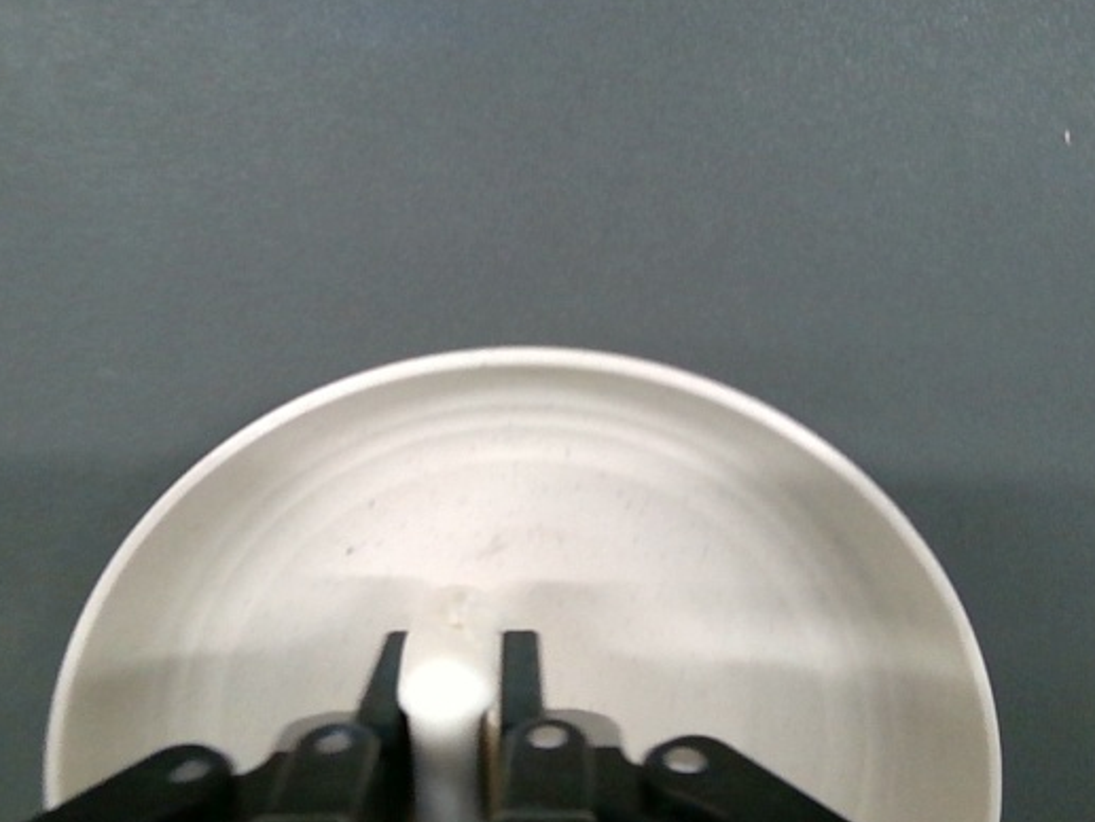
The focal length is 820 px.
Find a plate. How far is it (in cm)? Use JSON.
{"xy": [716, 581], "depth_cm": 18.5}
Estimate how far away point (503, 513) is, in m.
0.183
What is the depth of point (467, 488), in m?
0.181
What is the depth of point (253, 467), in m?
0.169
